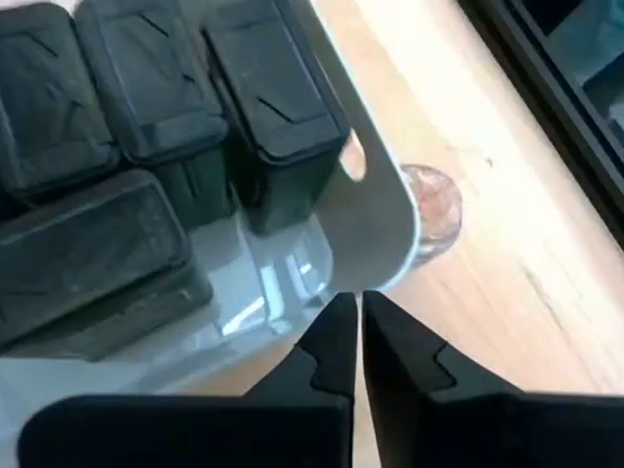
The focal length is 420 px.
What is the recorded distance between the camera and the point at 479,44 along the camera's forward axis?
259mm

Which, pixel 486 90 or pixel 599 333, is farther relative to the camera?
pixel 486 90

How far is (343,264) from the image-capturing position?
184 mm

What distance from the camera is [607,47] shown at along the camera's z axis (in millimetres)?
252

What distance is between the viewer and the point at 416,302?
20.8cm

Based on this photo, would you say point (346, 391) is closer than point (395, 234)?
Yes

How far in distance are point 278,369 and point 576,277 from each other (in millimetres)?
219

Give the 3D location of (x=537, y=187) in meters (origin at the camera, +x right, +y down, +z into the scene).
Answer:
(0.128, -0.026, 0.237)

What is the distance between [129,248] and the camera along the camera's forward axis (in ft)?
0.357

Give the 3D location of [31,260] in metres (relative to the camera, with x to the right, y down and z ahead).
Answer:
(-0.069, 0.007, 0.104)

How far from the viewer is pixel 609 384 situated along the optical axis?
0.213m

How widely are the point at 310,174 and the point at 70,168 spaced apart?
0.069 m

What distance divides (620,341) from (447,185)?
0.148 m

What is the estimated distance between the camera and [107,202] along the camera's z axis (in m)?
0.111

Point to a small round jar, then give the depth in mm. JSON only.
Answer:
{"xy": [430, 208], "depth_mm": 156}

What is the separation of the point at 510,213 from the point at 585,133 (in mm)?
62

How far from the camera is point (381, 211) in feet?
0.471
